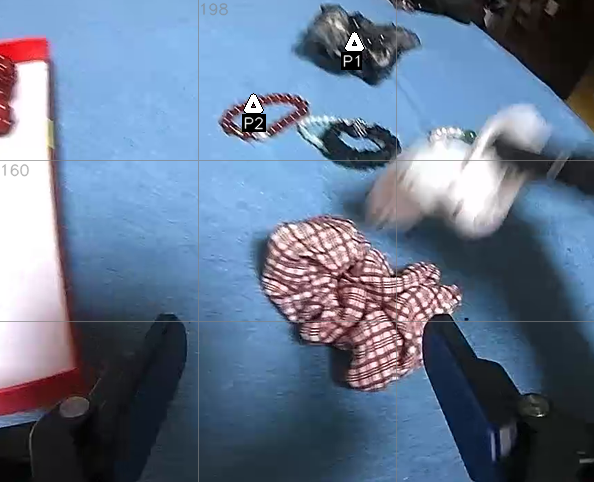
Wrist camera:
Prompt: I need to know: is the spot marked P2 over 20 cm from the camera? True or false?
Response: true

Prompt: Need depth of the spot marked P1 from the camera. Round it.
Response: About 34 cm.

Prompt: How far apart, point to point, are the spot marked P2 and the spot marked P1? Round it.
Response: About 12 cm apart.

